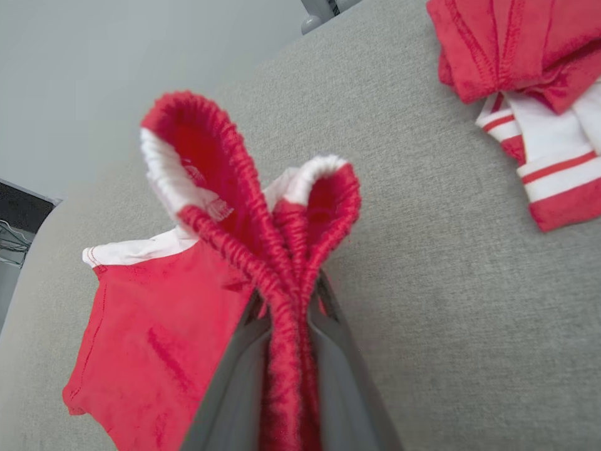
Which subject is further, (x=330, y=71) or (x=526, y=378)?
(x=330, y=71)

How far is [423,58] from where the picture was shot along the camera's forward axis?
0.211 m

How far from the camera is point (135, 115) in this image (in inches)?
28.40

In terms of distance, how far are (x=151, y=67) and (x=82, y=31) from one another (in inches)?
4.95

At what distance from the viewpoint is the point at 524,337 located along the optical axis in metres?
0.126

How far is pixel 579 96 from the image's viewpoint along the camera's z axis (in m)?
0.134

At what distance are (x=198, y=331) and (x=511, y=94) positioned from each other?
0.747ft

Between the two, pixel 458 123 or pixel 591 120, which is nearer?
pixel 591 120

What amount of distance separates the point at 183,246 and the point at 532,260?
22.8 cm

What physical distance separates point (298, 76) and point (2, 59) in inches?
27.22

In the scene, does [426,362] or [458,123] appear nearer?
[426,362]

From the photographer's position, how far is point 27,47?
57.3 cm

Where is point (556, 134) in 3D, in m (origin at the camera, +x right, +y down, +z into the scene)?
(0.109, -0.039, 0.136)

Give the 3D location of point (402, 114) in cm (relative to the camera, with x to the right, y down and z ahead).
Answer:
(6.3, -6.8, 19.9)

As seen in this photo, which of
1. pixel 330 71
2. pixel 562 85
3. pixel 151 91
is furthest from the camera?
pixel 151 91

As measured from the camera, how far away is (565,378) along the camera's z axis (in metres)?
0.115

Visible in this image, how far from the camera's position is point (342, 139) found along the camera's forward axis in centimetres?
21.8

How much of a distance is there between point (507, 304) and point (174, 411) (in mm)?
206

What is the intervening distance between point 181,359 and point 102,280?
0.485 feet

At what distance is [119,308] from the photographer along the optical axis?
10.55 inches

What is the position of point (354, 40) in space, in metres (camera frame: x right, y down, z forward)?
(0.044, -0.151, 0.265)

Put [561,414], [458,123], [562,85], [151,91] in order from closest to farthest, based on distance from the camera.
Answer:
[561,414] → [562,85] → [458,123] → [151,91]

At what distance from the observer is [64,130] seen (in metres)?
0.752
